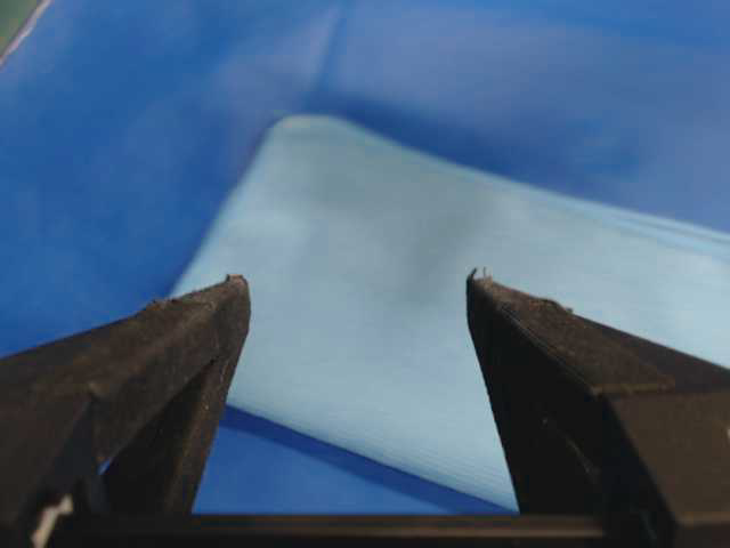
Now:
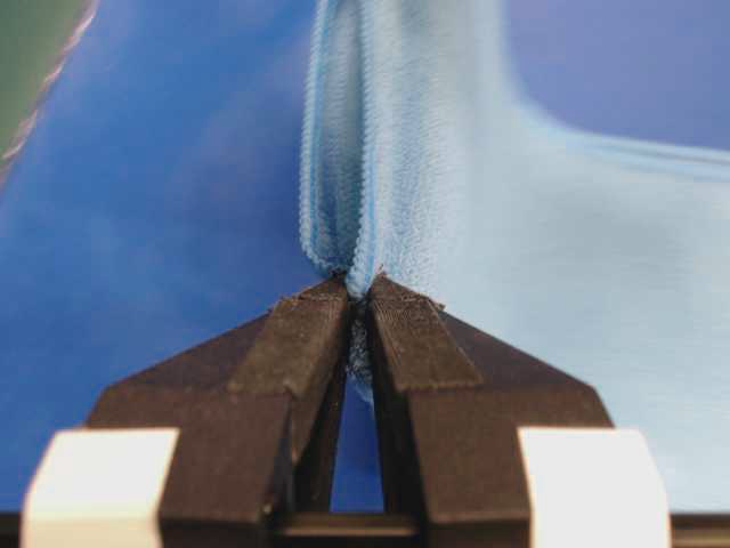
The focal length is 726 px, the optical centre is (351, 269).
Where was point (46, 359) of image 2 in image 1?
out of view
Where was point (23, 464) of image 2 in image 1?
out of view
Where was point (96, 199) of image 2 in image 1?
[27, 182]
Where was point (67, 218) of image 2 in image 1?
out of view
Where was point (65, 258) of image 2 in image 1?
out of view
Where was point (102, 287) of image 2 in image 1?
[22, 254]
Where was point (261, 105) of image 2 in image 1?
[183, 123]
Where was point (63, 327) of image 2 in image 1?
out of view
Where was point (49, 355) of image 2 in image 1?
out of view
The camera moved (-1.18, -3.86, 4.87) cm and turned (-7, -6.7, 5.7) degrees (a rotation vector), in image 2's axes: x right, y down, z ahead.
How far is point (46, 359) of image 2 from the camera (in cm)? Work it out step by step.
Match in image 1: out of view, so can't triangulate
Depth ≈ 25.7 cm
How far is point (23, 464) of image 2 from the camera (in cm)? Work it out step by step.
Match in image 1: out of view, so can't triangulate
Depth ≈ 24.2 cm
